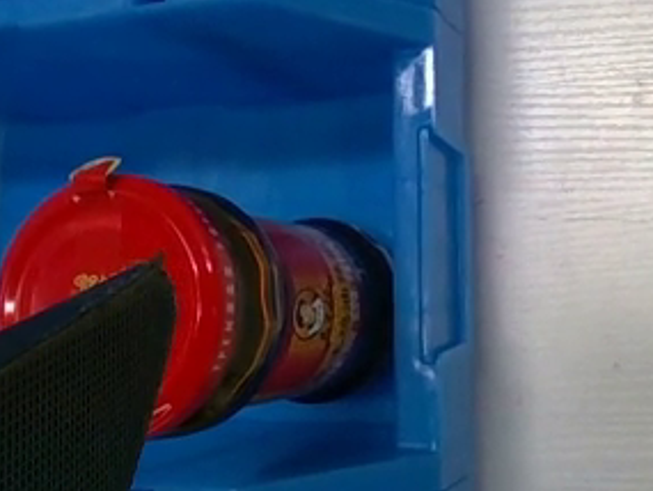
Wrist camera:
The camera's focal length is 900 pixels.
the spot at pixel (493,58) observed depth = 33.1cm
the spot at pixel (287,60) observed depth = 30.7cm
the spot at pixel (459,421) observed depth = 29.2cm
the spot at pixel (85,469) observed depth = 12.6cm
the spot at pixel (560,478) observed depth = 31.1cm
